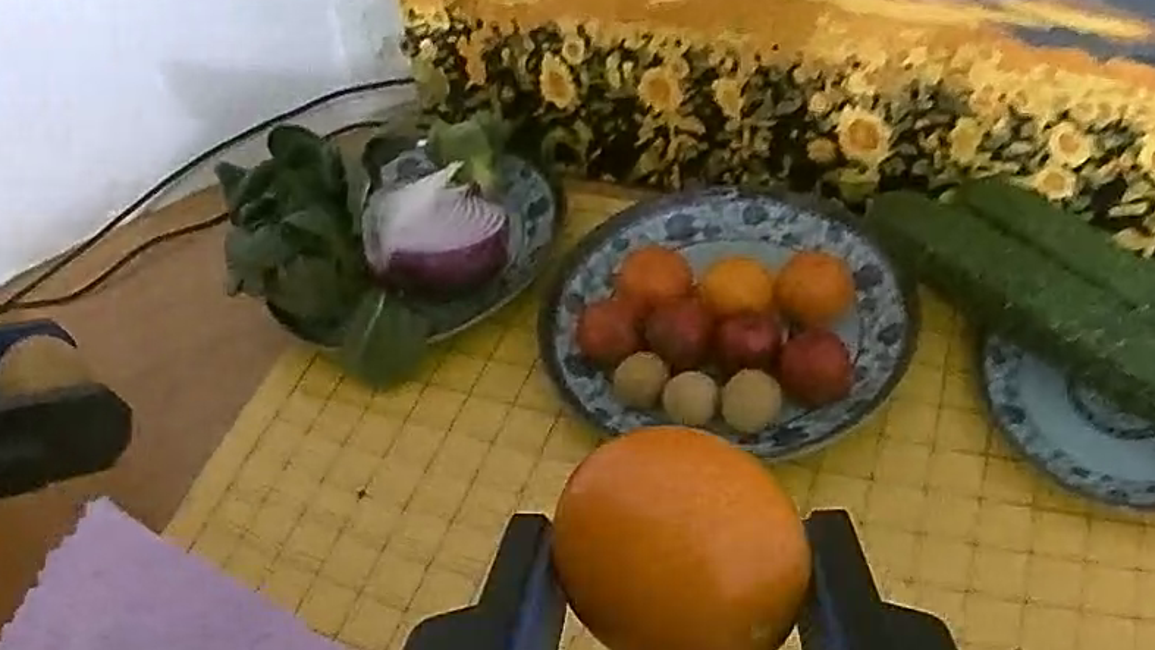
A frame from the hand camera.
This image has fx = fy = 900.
Suppose the robot is aiming for the orange at pixel (678,549) but is positioned above the long green cucumber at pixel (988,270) by mistake. To fix this, should it move right or left?
left
Shove the long green cucumber toward the orange at pixel (678,549): does it go right or left in this picture?
left
